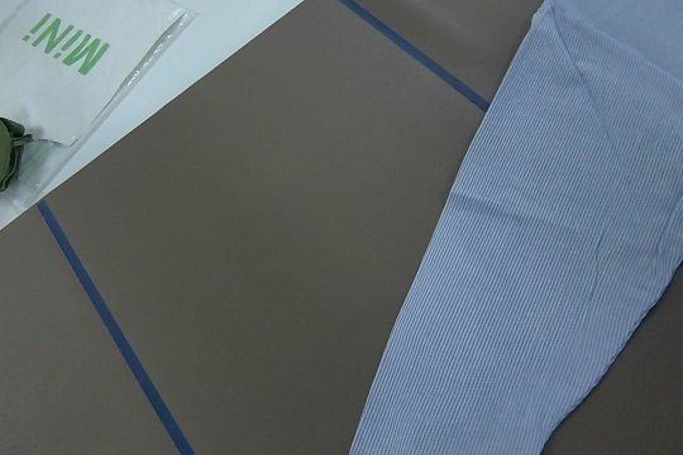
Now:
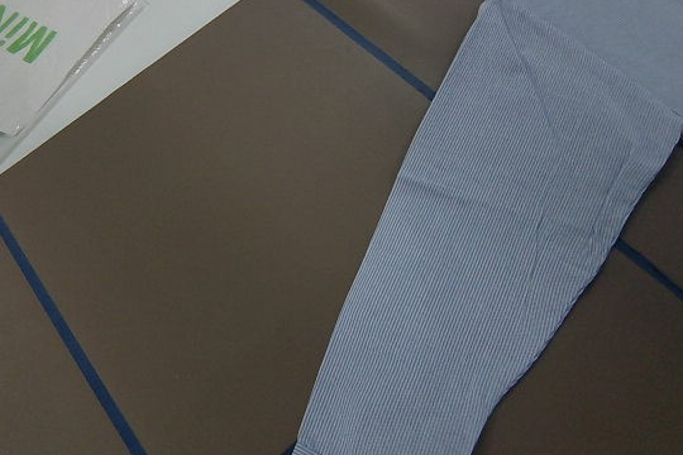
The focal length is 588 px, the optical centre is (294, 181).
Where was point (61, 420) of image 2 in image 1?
[117, 429]
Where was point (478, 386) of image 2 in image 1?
[535, 410]
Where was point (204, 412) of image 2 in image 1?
[256, 427]
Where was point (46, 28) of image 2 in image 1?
[99, 40]
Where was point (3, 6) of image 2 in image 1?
[58, 19]
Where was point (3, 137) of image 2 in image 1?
[59, 147]
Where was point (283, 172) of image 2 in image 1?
[334, 187]
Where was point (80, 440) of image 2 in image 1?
[136, 450]
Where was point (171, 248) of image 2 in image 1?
[223, 262]
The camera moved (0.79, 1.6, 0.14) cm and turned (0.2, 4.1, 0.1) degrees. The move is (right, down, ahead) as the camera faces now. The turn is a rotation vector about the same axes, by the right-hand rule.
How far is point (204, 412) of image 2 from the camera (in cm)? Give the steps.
In image 1: (256, 427)
Lens distortion: small
Without the rotation = (256, 427) rotated by (-0.2, -4.1, -0.1) degrees = (214, 431)
Shift in y = 431 - 412 = 19 px
Pixels from centre = 431 - 181 = 250 px
Depth = (focal length * move down - pixels from centre * move ahead) / shift = (588 * 1.6 - 250 * 0.14) / 19 = (940.8 - 35) / 19 = 905.8 / 19 = 47.7 cm
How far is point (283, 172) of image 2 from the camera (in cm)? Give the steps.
In image 1: (334, 187)
Lens distortion: small
Without the rotation = (334, 187) rotated by (-0.2, -4.1, -0.1) degrees = (292, 189)
Shift in y = 189 - 172 = 17 px
Pixels from centre = 189 - 181 = 8 px
Depth = (focal length * move down - pixels from centre * move ahead) / shift = (588 * 1.6 - 8 * 0.14) / 17 = (940.8 - 1.12) / 17 = 939.68 / 17 = 55.3 cm
